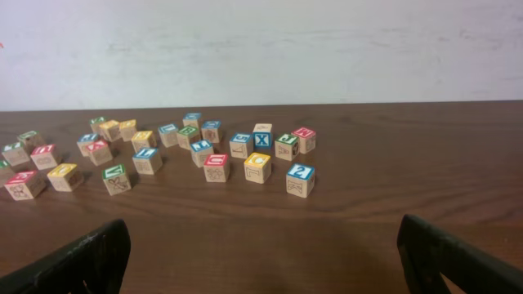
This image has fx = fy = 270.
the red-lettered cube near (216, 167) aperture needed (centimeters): 3.5
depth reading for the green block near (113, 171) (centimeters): 37.8
